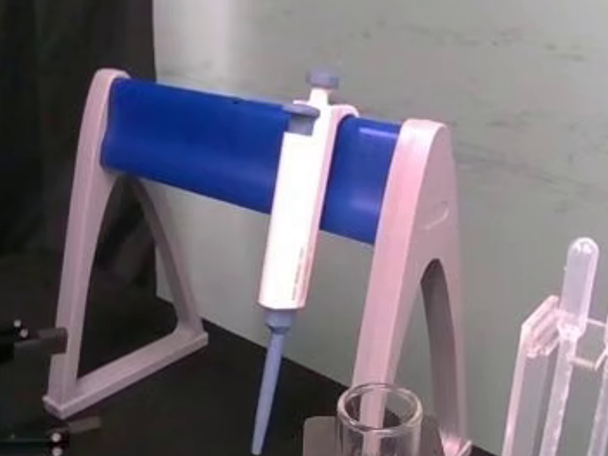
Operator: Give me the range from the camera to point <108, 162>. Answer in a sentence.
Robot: The image puts point <108, 162> at a depth of 54.3 centimetres.
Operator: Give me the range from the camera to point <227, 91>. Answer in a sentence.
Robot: The image puts point <227, 91> at a depth of 104.9 centimetres.
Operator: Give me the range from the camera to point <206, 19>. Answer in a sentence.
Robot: The image puts point <206, 19> at a depth of 103.3 centimetres.
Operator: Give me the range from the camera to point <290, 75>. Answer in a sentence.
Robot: The image puts point <290, 75> at a depth of 96.0 centimetres.
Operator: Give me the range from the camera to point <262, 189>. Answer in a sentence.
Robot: The image puts point <262, 189> at a depth of 44.7 centimetres.
